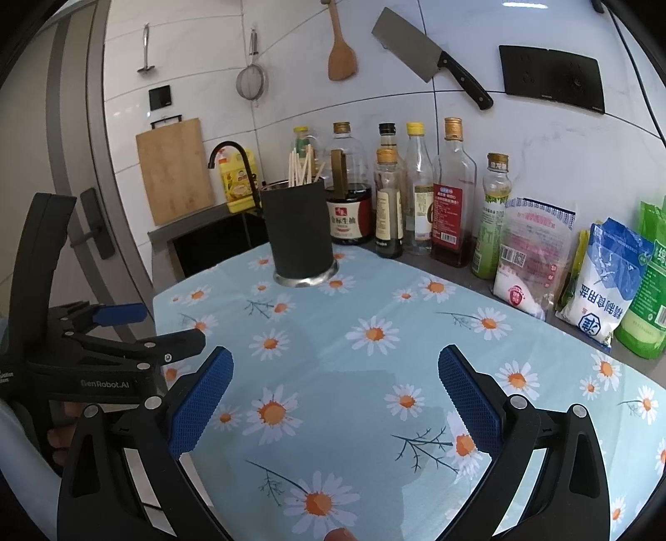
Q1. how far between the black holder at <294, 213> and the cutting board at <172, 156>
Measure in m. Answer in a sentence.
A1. The vector from the black holder at <294, 213> to the cutting board at <172, 156> has a length of 0.719m.

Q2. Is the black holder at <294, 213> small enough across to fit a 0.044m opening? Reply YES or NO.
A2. NO

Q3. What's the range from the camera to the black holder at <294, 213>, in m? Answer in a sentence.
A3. In camera coordinates, the black holder at <294, 213> has a depth of 0.374m.

